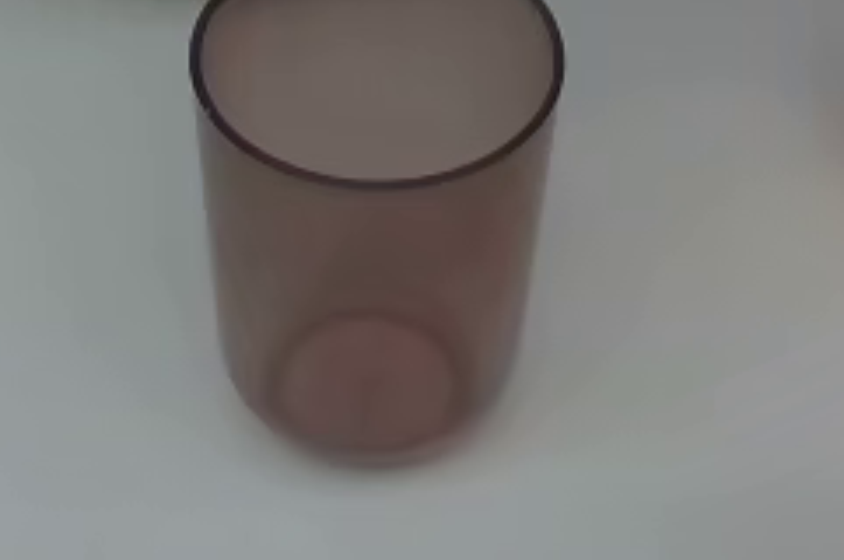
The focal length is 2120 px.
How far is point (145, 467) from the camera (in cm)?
45.9
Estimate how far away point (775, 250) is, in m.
0.49
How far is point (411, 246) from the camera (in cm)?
38.9
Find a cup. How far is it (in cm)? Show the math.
Location: (376, 197)
Edge pixels: (204, 201), (541, 201)
Apparent size = 541 - 204 = 337 px
Actual size: about 6.4 cm
Depth = focal length * actual size / apparent size = 2120 * 6.4 / 337 = 40.3 cm
